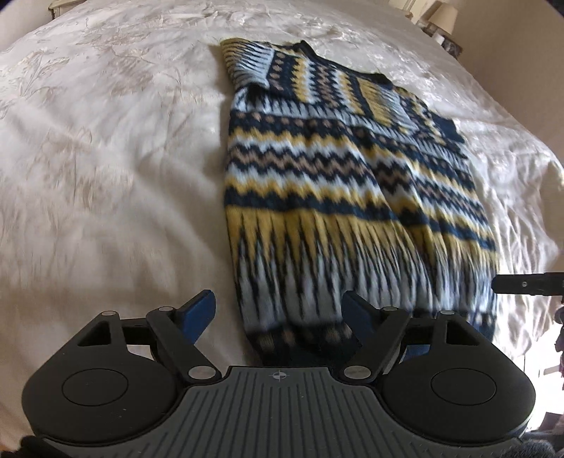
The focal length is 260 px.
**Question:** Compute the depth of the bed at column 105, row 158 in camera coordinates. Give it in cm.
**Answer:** 18.1 centimetres

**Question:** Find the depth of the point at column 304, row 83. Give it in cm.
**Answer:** 29.8 centimetres

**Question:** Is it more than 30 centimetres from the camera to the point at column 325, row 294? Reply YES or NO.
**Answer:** NO

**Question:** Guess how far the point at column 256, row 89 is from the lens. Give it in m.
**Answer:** 0.260 metres

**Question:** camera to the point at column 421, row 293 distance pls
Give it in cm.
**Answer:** 20.8 centimetres

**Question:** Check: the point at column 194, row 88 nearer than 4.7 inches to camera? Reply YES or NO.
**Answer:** NO

